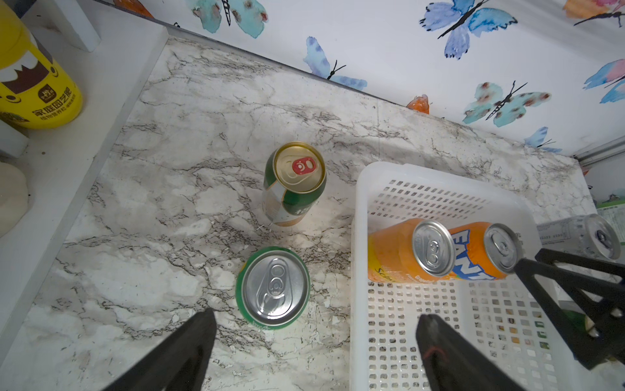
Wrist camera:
> Would the bright green can at (274, 277) make it through a 100 millimetres-wide passage?
A) No
B) Yes
B) Yes
> Could you estimate how far the orange can at (411, 249) is from the camera?
A) 214 millimetres
B) 381 millimetres
A) 214 millimetres
